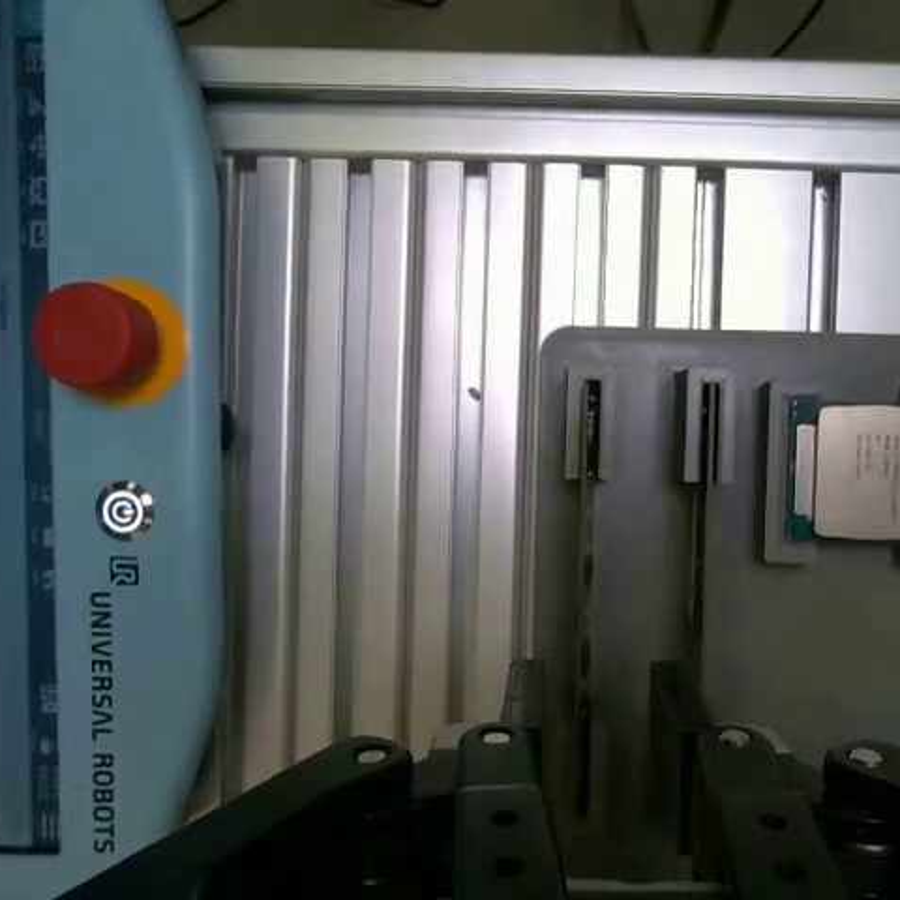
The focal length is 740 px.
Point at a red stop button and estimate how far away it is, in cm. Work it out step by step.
Position in the image: (94, 332)
Edges: (95, 284), (95, 389)
Apparent size = 389 - 284 = 105 px
Real size ≈ 2.8 cm
Depth = focal length · real size / apparent size = 740 · 2.8 / 105 = 19.7 cm
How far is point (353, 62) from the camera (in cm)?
25.2
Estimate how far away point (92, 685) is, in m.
0.219
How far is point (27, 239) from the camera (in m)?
0.218
